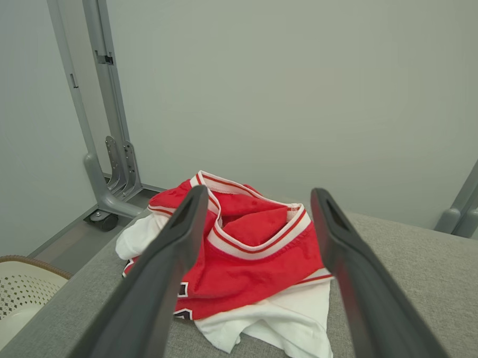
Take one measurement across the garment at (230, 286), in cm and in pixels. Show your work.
Physical size ≈ 14.7 cm
Edges: (211, 344), (261, 194)
Apparent size = √((261 − 211)² + (344 − 194)²) = 158 px
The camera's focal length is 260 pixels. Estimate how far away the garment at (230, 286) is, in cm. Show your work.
Depth = focal length × physical size / apparent size = 260 × 14.7 / 158 = 24.2 cm
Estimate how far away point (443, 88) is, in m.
0.47
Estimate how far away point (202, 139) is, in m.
0.67
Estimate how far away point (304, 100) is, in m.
0.55
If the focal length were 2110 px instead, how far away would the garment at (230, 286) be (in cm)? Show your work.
Depth = focal length × physical size / apparent size = 2110 × 14.7 / 158 = 196.3 cm
